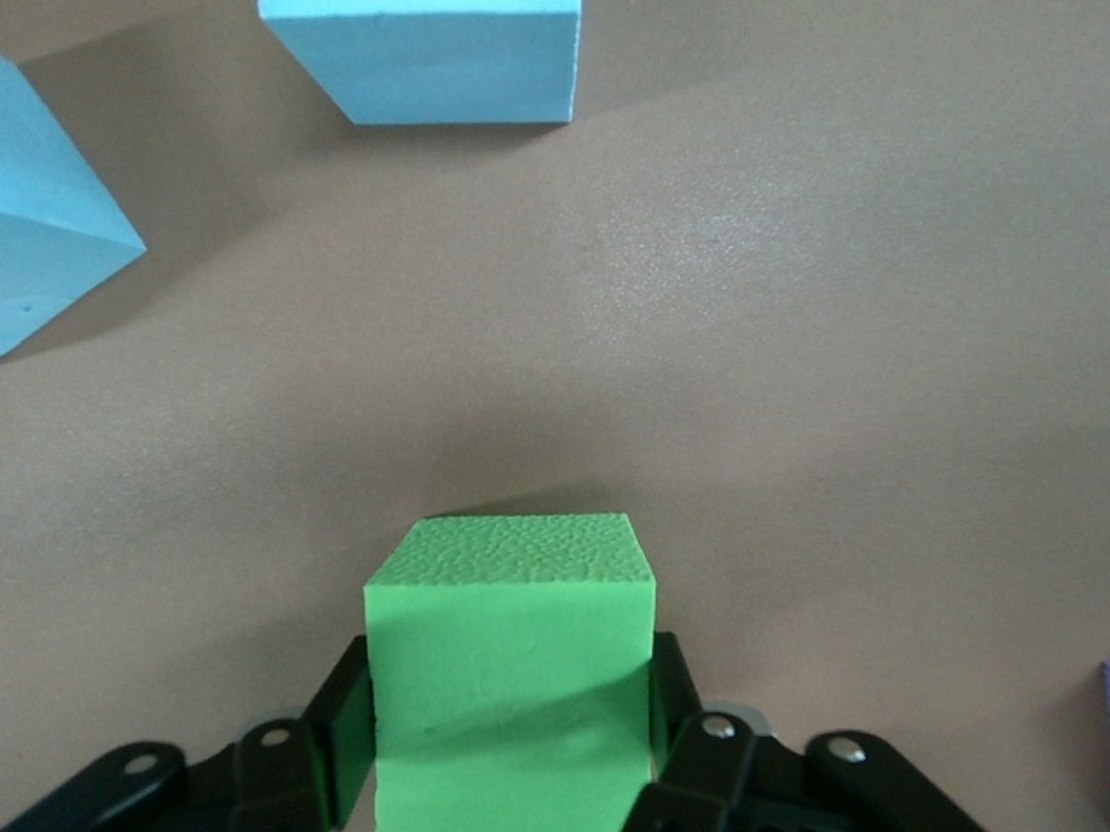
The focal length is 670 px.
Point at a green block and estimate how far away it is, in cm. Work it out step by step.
Pixel: (510, 624)
Opposite edges: (372, 673), (646, 673)
Apparent size = 646 - 372 = 274 px
True size ≈ 5.6 cm
Distance = focal length * true size / apparent size = 670 * 5.6 / 274 = 13.7 cm
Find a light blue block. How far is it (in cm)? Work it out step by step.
Pixel: (399, 61)
Opposite edges: (302, 62), (576, 62)
Apparent size = 576 - 302 = 274 px
True size ≈ 6.0 cm
Distance = focal length * true size / apparent size = 670 * 6.0 / 274 = 14.7 cm
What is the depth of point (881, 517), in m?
0.196
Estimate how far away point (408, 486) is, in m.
0.193
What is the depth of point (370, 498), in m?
0.193
